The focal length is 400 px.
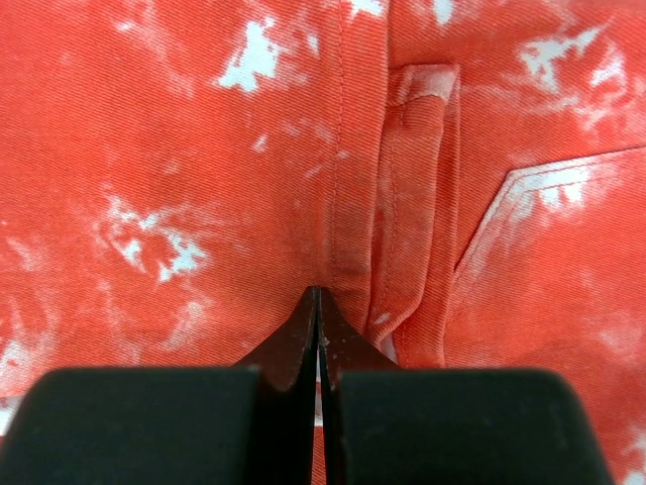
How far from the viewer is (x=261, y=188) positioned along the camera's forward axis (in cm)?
13.1

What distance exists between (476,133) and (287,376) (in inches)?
3.87

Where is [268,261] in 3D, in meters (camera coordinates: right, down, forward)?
(-0.018, 0.006, 0.137)

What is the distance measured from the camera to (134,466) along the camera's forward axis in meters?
0.030

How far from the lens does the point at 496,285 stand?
13.8cm

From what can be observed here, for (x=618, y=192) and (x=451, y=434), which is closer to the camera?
(x=451, y=434)

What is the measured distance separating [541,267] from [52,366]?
0.591ft

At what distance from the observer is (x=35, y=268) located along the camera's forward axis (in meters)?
0.137

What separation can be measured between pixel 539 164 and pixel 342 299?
8.0cm

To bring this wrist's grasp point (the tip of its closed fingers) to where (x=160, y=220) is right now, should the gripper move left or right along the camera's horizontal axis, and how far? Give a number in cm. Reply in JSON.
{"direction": "left", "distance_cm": 5.2}

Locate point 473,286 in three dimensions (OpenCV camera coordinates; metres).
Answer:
(0.053, 0.015, 0.137)

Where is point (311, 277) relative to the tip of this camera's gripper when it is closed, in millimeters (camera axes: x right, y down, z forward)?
(-1, -9, -13)

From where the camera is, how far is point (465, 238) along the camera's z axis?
0.134 m

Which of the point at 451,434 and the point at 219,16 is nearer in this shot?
the point at 451,434

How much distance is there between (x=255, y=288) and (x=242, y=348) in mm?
23

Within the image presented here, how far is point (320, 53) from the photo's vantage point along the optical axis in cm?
11.9

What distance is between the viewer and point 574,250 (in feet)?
0.448

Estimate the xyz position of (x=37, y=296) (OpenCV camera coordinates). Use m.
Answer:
(-0.101, 0.019, 0.139)

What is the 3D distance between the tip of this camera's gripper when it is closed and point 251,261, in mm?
29

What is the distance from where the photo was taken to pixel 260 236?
13.5cm

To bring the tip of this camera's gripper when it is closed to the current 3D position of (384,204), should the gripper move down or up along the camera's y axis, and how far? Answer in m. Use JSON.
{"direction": "up", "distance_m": 0.033}

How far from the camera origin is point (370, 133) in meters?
0.120

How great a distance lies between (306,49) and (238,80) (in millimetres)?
23

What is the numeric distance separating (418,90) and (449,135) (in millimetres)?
17
